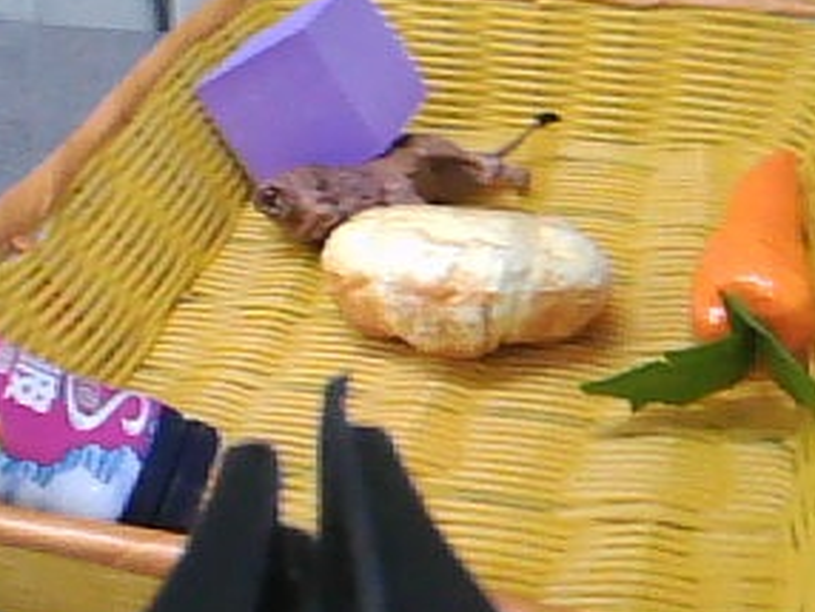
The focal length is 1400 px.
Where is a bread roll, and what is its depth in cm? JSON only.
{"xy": [468, 277], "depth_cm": 44.6}
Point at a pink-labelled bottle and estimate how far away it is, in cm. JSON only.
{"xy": [41, 431], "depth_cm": 34.9}
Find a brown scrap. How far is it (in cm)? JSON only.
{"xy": [380, 183], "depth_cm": 52.9}
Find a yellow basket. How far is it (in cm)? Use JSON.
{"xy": [636, 525], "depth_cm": 39.8}
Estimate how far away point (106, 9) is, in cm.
82.7
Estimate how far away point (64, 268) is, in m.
0.478
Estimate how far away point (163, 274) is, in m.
0.516
